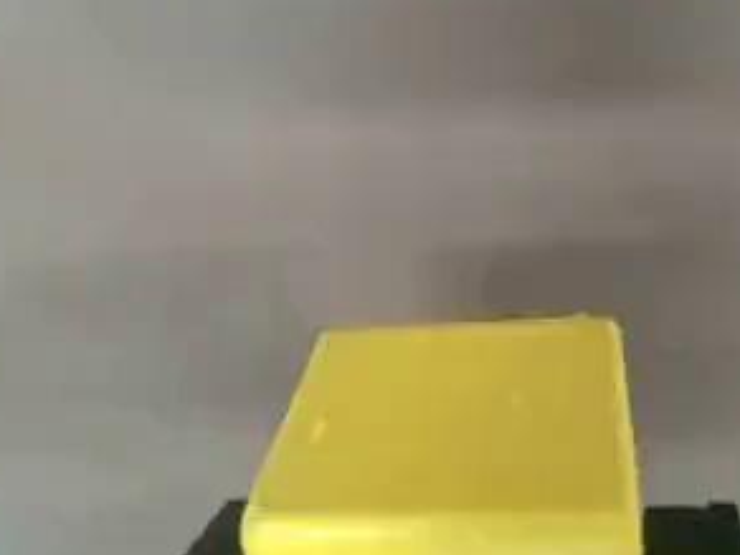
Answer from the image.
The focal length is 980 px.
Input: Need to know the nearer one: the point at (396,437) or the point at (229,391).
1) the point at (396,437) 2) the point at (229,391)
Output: 1) the point at (396,437)
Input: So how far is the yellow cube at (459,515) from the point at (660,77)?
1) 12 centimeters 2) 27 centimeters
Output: 1) 12 centimeters
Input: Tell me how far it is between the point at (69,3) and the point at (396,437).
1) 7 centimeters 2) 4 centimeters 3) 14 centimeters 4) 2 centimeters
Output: 3) 14 centimeters
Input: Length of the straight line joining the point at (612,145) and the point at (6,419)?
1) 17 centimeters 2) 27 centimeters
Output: 1) 17 centimeters
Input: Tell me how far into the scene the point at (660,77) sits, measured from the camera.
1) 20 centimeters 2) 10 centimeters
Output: 1) 20 centimeters
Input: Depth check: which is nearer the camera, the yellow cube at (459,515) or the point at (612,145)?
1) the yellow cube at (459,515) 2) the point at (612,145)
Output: 1) the yellow cube at (459,515)
